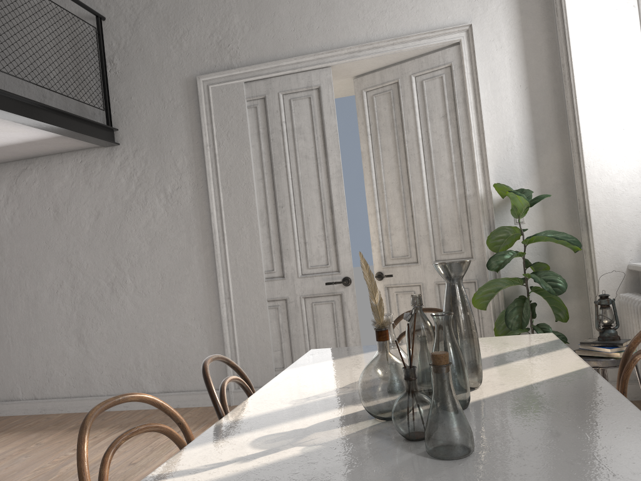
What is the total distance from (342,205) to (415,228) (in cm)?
67

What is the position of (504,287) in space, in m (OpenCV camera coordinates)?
(1.37, 0.31, 4.12)

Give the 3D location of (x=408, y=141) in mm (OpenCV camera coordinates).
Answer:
(757, -896, 4780)

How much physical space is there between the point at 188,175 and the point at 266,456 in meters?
4.04

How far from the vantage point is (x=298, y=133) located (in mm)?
4809

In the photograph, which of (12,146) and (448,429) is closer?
(448,429)

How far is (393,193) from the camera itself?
491 centimetres

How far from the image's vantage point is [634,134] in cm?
384

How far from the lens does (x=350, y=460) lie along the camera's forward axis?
1.19 meters

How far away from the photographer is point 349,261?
4695 mm

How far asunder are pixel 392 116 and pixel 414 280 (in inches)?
57.1

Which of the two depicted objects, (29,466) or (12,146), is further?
(12,146)

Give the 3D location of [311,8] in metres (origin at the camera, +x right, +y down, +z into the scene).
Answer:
(-0.08, -2.02, 4.73)

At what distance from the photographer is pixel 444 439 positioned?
1.13m

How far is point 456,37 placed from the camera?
14.6 feet

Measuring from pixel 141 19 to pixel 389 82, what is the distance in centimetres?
235

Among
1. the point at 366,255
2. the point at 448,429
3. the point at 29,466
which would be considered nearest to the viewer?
the point at 448,429

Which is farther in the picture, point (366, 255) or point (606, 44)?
point (366, 255)

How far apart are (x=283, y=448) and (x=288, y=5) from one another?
430cm

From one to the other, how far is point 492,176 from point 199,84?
104 inches

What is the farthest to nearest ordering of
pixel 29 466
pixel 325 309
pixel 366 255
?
pixel 366 255 → pixel 325 309 → pixel 29 466

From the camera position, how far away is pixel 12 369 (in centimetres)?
544

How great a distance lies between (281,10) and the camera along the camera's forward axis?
4.80 meters
